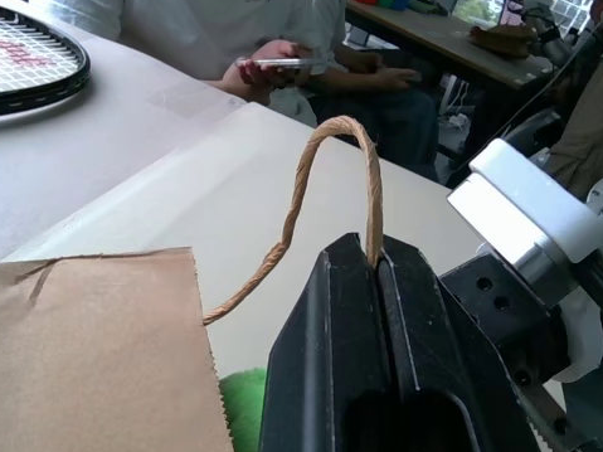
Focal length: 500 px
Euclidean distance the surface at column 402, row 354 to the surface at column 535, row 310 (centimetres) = 11
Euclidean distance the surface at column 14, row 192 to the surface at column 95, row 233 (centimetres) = 6
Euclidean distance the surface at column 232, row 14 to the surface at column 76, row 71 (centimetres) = 42
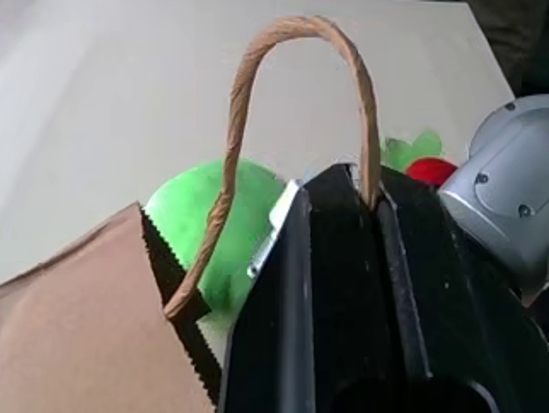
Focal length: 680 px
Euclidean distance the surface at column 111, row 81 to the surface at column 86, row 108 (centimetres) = 4
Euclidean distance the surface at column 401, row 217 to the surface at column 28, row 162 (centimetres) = 36
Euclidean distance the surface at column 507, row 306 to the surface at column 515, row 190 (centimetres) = 16
